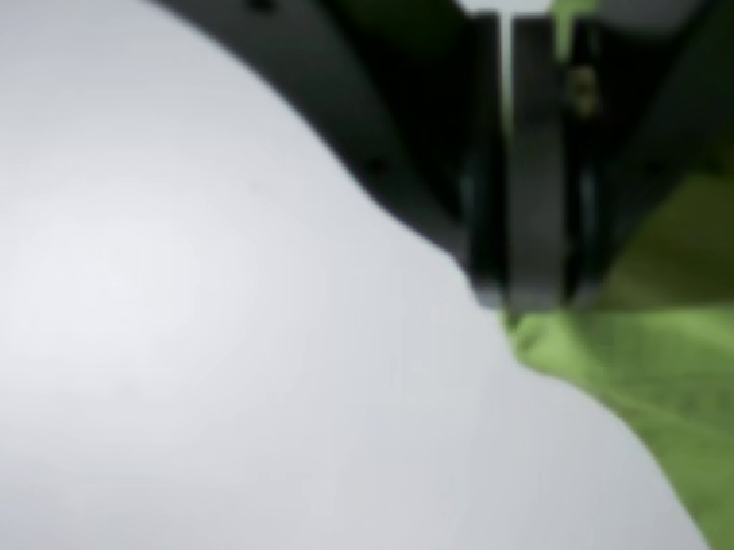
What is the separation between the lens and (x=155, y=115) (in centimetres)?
21.9

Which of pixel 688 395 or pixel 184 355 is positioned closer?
pixel 688 395

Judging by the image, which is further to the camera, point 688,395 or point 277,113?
point 277,113

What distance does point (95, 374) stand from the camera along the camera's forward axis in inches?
8.56

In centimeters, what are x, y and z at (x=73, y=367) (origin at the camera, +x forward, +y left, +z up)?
(21.9, 7.6, -2.4)

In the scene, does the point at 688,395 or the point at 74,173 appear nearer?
the point at 688,395

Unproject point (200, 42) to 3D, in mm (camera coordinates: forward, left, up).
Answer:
(217, 47, 67)

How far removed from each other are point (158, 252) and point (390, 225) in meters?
0.065

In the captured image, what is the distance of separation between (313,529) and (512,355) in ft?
0.220

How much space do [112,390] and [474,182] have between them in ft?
0.499

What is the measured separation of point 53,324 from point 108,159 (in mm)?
47

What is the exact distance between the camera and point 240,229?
0.210m

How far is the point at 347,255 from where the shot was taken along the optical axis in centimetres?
20.1

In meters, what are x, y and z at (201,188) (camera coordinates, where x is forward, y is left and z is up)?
(0.214, 0.045, 0.025)

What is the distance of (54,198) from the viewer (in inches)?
8.84

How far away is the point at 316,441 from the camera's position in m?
0.200

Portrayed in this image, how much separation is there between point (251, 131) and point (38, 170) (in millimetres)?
61

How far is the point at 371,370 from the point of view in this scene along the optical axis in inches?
7.78

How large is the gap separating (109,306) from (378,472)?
0.283ft

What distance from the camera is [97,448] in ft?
0.707

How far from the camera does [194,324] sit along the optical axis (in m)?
0.212
